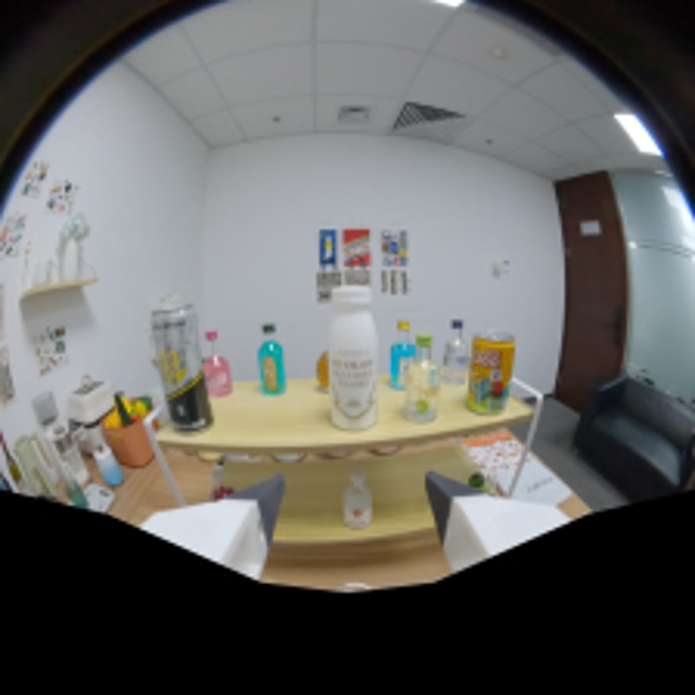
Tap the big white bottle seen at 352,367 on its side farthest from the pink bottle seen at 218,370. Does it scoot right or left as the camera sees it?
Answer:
Left.
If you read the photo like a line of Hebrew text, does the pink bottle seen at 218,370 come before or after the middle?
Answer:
After.
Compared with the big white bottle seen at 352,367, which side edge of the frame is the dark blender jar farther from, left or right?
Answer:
Right.
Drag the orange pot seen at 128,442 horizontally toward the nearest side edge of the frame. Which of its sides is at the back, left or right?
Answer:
Right.
